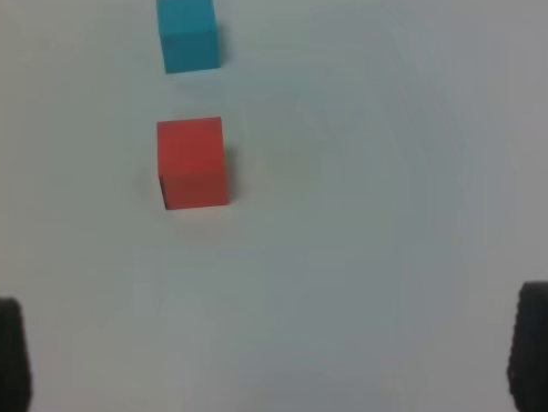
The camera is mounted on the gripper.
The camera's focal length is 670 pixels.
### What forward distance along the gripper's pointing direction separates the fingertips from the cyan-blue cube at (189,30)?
About 14.2 inches along the axis.

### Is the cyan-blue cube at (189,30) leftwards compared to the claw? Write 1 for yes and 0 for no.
1

